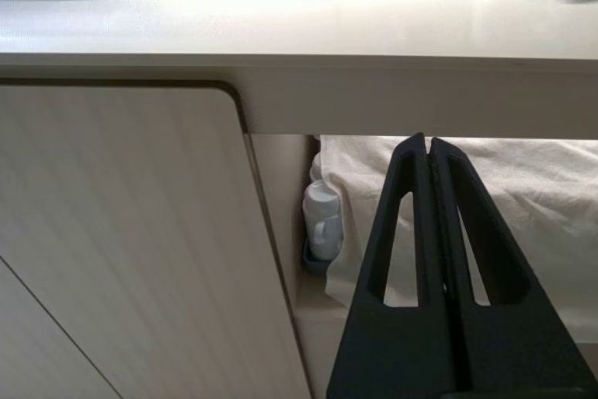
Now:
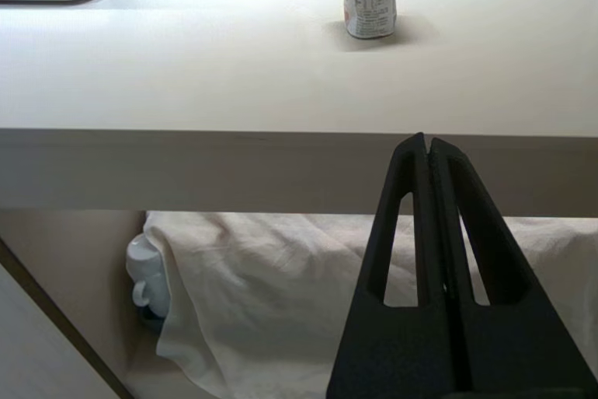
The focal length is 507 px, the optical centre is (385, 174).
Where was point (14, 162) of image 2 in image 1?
[311, 87]
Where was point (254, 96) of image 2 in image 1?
[512, 34]
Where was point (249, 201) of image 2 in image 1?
[497, 125]
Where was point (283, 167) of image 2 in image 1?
[542, 91]
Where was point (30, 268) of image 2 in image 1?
[266, 195]
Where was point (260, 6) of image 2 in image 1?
out of view
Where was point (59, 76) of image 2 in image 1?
[335, 20]
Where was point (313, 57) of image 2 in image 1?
[541, 7]
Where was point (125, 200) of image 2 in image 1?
[389, 124]
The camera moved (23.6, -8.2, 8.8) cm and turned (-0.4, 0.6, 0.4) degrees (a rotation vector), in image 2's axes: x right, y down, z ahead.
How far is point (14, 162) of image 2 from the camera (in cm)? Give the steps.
Same point in image 1: (311, 87)
Lens distortion: small
Corrected for the turn = (311, 87) rotated by (0.4, -0.6, -0.4) degrees = (305, 84)
Disparity in x = 305 - 14 = 291 px
Pixels from centre = 305 - 385 = -80 px
Depth = (focal length * move right - pixels from centre * move ahead) / disparity = (507 * 23.6 - (-80) * 8.8) / 291 = (11965.2 - (-704)) / 291 = 12669.2 / 291 = 43.5 cm
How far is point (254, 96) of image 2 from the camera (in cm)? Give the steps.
Same point in image 1: (512, 34)
Lens distortion: small
Corrected for the turn = (512, 34) rotated by (0.4, -0.6, -0.4) degrees = (506, 30)
Disparity in x = 506 - 254 = 252 px
Pixels from centre = 506 - 385 = 121 px
Depth = (focal length * move right - pixels from centre * move ahead) / disparity = (507 * 23.6 - 121 * 8.8) / 252 = (11965.2 - 1064.8) / 252 = 10900.4 / 252 = 43.3 cm
